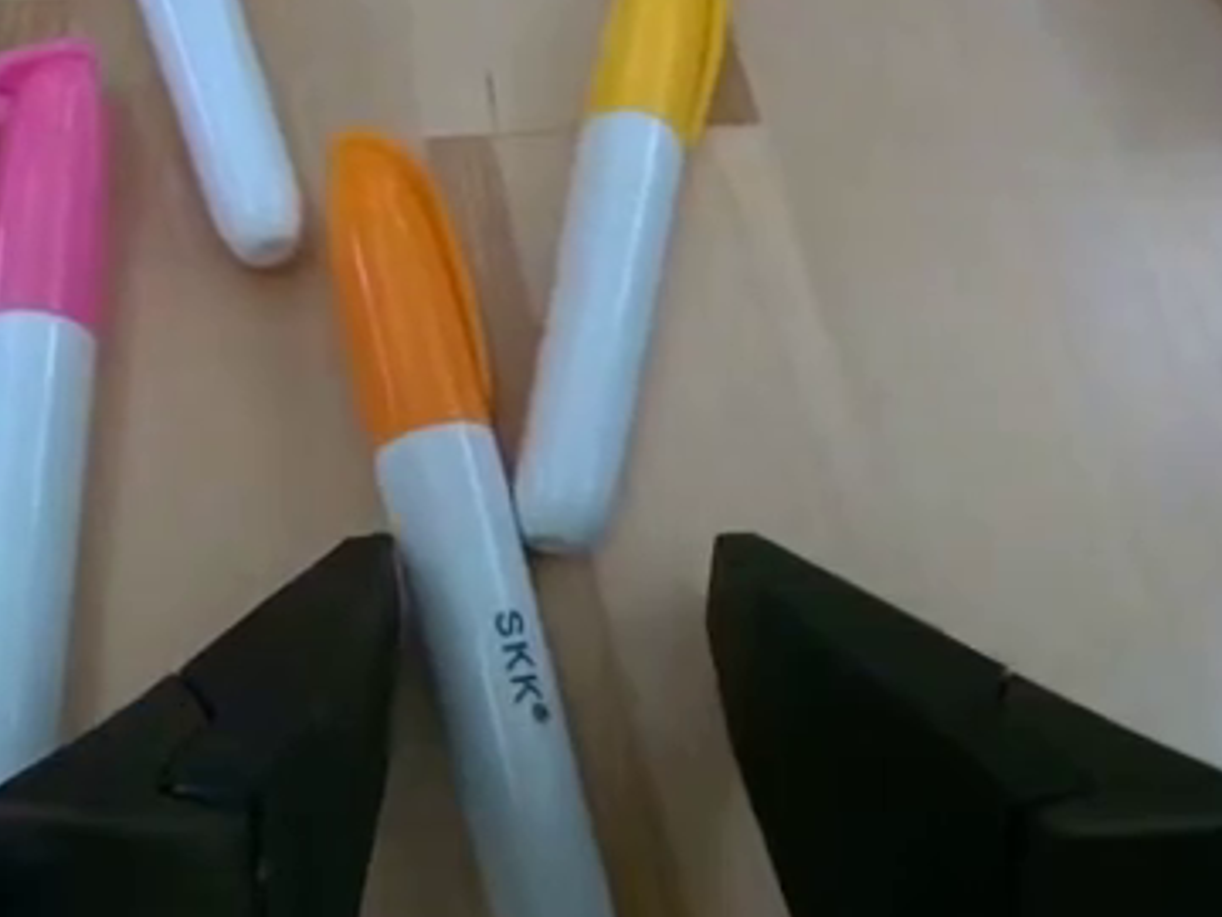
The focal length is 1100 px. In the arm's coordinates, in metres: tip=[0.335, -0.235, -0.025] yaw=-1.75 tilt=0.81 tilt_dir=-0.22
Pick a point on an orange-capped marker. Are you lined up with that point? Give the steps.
Orange-capped marker: at (453, 528)
Spot straight below the gripper: (563, 592)
Offset right in the picture: about -0.011 m
Offset up in the picture: about 0.001 m
Picture right, in the arm's axes = (cos(yaw), sin(yaw)) = (cos(-1.75), sin(-1.75)) = (-0.178, -0.984)
Picture up, in the arm's axes = (-sin(yaw), cos(yaw)) = (0.984, -0.178)
Move = offset right * picture right + offset up * picture up = -0.011 * (-0.178, -0.984) + 0.001 * (0.984, -0.178) = (0.003, 0.011) m
Goal = tip + move = (0.335, -0.235) + (0.003, 0.011) = (0.338, -0.224) m
Length of the move = sqrt(0.003^2 + 0.011^2) = 0.011 m
Lined up (within 0.02 m)? 0.011 < 0.02, so yes
